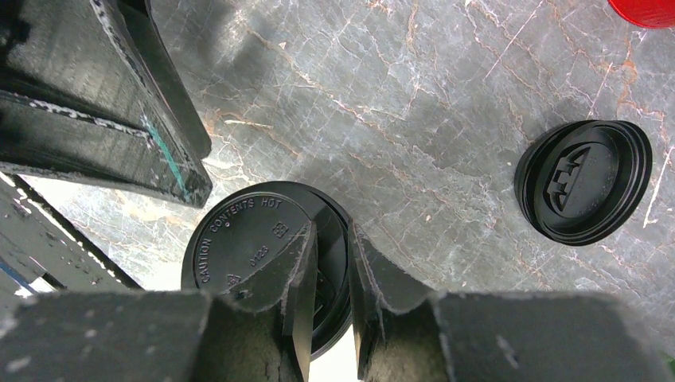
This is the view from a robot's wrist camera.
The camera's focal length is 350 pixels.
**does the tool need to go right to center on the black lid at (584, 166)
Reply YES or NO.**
YES.

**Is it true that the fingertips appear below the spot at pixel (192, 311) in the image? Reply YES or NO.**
NO.

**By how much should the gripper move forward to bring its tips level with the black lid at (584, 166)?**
Approximately 89 mm.

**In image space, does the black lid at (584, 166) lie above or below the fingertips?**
Above.

